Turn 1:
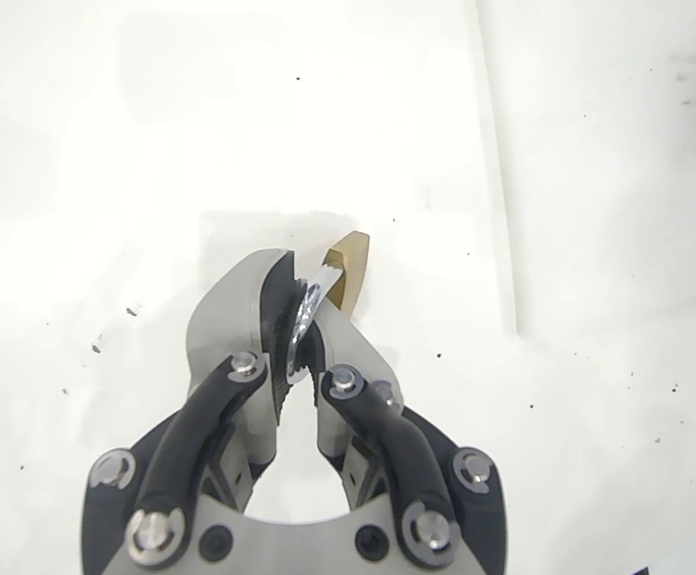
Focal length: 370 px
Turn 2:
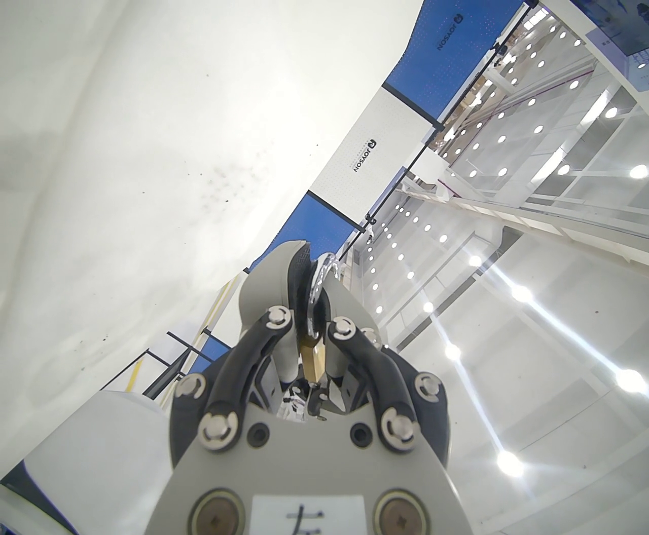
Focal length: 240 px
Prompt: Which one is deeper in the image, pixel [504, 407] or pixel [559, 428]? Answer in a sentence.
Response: Between pixel [559, 428] and pixel [504, 407], the greater distance from the camera belongs to pixel [504, 407].

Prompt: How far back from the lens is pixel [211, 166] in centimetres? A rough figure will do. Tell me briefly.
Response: The z-distance from the camera to pixel [211, 166] is 16 cm.

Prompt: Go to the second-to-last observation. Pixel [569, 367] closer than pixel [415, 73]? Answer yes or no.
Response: no

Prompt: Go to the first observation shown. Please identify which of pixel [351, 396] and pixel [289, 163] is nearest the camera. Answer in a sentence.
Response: Between pixel [351, 396] and pixel [289, 163], the one more in the foreground is pixel [351, 396].

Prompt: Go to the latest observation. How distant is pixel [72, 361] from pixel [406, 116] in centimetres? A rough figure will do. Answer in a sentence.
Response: Measured point to point, pixel [406, 116] and pixel [72, 361] are 333 cm apart.

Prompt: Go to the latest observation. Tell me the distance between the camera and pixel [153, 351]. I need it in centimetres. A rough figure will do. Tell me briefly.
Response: From the lens, pixel [153, 351] is about 297 cm away.

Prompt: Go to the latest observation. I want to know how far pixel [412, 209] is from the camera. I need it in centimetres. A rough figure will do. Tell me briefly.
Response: The camera is separated from pixel [412, 209] by 1161 cm.

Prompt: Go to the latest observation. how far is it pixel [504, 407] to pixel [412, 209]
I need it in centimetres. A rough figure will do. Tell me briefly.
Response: The estimated distance from pixel [412, 209] to pixel [504, 407] is 853 cm.

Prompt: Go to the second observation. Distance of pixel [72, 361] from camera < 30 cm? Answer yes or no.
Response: yes

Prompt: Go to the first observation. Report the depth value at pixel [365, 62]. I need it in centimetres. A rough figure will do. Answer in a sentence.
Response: The distance from the camera to pixel [365, 62] comes out to 16 cm.

